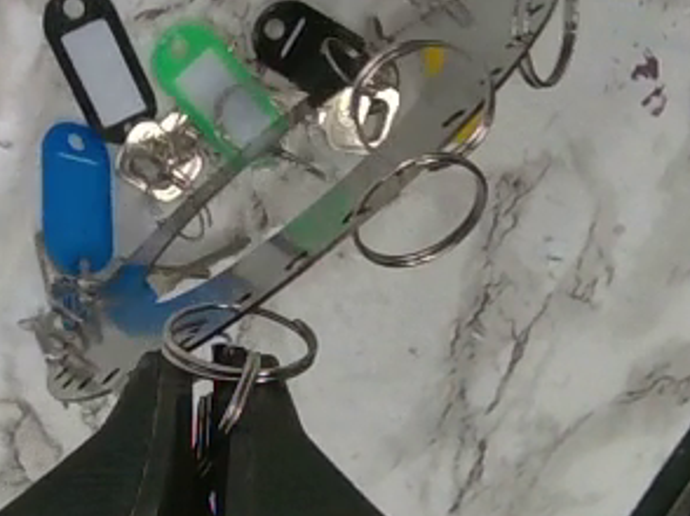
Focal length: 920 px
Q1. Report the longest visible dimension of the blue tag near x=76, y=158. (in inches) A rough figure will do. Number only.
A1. 2

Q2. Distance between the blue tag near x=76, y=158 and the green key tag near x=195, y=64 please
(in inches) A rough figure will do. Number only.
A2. 2

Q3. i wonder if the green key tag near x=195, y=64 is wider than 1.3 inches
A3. no

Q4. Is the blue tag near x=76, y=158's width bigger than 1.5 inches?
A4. no

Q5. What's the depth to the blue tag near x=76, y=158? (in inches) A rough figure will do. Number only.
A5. 11

